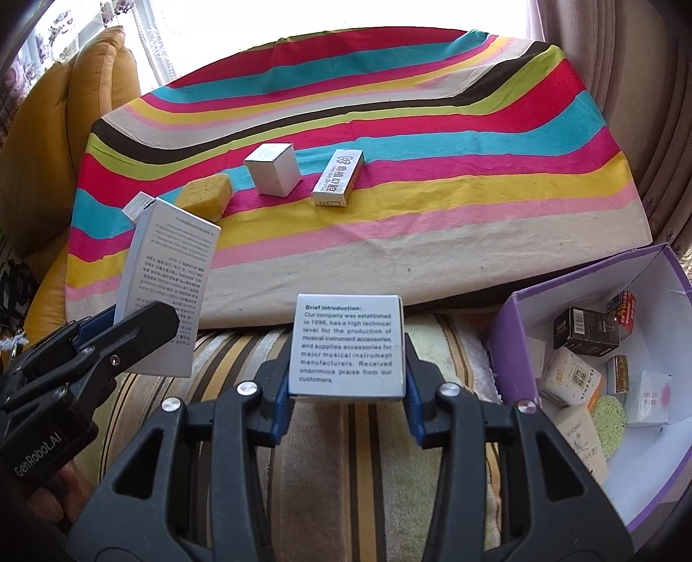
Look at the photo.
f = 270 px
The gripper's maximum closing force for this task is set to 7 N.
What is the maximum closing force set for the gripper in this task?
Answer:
The maximum closing force is set to 7 N.
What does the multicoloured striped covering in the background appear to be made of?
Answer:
Woven fabric
Distance of point (258, 125) relative to the purple box @ (515, 342), in centimetres?
Answer:
48.7 cm.
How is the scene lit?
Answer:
Bright daylight enters from the window at the back, leaving that area overexposed.
Compared with point (334, 298), is the purple box @ (515, 342) closer to the camera? Answer yes or no.
Answer:
No.
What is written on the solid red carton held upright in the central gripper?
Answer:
The carton is white, with a brief company introduction.
What depth does the camera see the printed carton @ (348, 346) at, in centimetres?
Answer:
8.8 cm.
